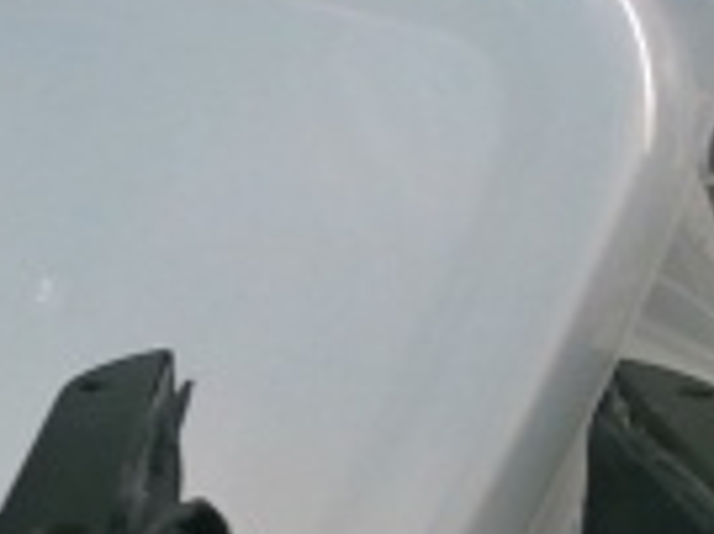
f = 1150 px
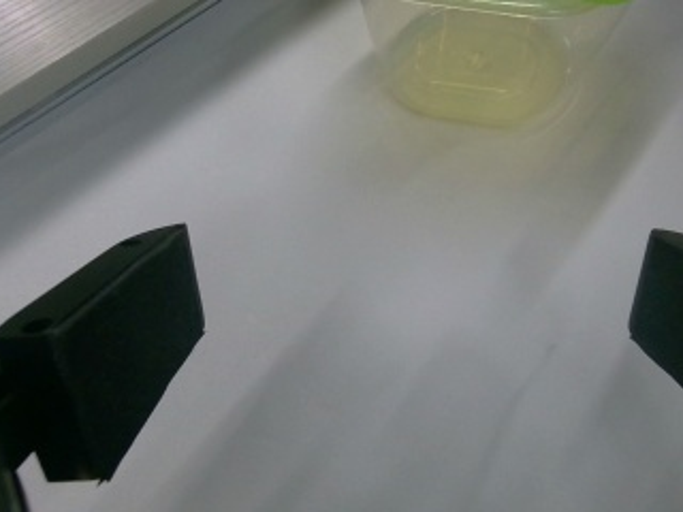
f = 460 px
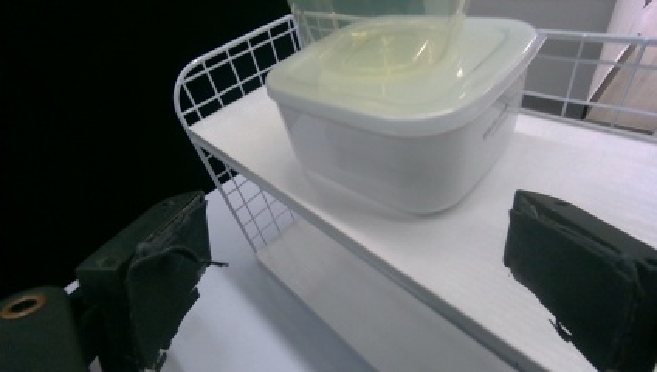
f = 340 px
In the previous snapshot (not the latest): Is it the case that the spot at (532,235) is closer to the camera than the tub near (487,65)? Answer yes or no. Yes
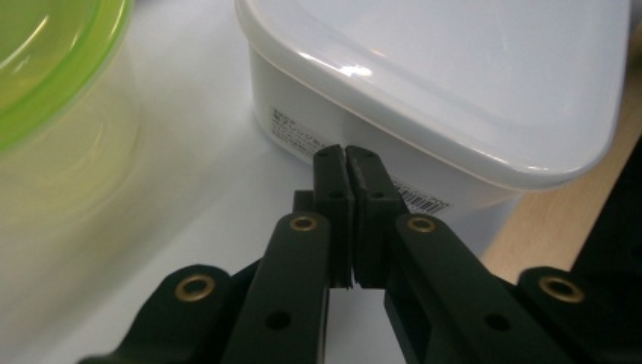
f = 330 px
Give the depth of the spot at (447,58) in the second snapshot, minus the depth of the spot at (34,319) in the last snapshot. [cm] 7.6
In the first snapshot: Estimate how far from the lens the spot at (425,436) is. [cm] 11.2
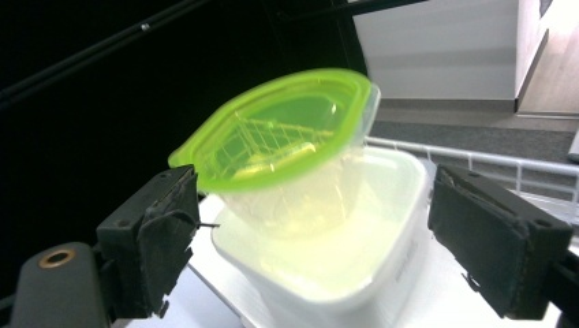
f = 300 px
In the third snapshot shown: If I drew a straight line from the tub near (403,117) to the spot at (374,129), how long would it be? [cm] 1.4
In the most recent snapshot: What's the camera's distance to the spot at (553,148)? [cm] 120.3
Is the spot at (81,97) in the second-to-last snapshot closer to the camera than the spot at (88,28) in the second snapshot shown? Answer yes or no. Yes
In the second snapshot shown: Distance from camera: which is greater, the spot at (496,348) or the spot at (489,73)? spot at (489,73)
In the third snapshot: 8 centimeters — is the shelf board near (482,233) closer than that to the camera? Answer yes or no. No
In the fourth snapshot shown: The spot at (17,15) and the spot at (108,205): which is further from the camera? spot at (17,15)
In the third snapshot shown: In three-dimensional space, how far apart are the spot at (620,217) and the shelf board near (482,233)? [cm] 6.0
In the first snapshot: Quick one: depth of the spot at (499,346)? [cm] 11.2
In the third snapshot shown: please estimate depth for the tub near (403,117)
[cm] 13.3
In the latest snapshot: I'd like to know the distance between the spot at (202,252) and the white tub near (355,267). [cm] 18.6
